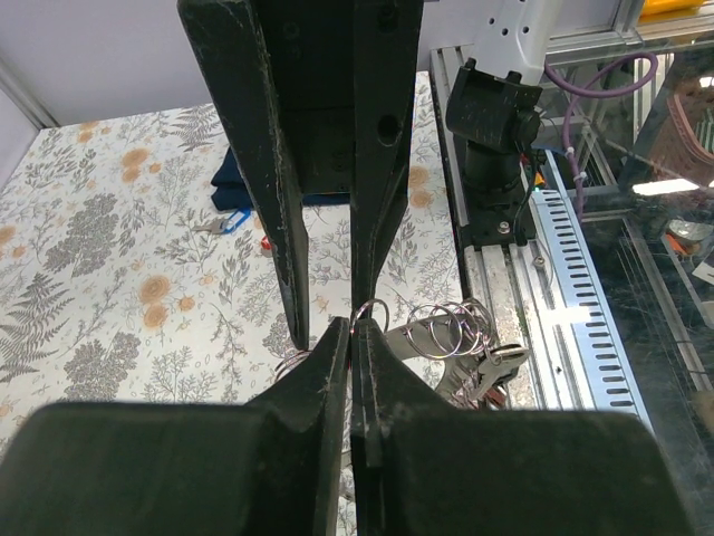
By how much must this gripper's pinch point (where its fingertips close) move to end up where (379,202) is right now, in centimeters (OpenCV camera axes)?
(1.1, -4.3, 0.1)

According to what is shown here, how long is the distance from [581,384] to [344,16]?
0.373m

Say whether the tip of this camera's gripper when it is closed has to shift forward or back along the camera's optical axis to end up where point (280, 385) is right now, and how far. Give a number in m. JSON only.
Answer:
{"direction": "back", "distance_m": 0.062}

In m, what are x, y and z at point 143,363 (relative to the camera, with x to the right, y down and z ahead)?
(-0.237, 0.098, 0.473)

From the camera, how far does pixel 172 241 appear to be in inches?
22.41

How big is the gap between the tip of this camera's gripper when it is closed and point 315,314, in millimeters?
328

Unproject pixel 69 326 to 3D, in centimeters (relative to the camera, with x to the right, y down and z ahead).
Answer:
(-35.0, 6.4, 51.9)

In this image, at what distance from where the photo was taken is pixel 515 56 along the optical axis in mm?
391

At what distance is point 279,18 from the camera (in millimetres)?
133

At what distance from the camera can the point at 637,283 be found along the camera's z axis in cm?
43.3

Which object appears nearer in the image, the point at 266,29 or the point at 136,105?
the point at 266,29

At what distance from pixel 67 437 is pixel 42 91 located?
0.982m

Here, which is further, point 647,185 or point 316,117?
point 647,185

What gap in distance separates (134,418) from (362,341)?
87 millimetres

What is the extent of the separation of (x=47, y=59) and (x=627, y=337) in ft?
3.095

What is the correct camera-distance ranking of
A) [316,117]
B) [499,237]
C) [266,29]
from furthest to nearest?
[499,237] > [316,117] > [266,29]

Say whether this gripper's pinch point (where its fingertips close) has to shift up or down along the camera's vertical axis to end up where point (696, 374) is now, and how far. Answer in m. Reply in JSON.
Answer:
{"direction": "down", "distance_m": 0.070}

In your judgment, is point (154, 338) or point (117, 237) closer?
point (154, 338)

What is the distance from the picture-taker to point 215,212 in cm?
58.6

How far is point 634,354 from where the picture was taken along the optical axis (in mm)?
395

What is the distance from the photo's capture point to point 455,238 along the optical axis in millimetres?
520

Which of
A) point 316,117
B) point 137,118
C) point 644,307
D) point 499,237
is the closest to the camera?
point 316,117

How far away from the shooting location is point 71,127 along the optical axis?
77.0 cm

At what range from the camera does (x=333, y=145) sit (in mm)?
172

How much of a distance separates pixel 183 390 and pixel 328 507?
0.427 metres

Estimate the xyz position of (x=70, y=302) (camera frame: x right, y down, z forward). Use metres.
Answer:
(-0.363, 0.036, 0.540)

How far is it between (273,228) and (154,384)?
38.0 centimetres
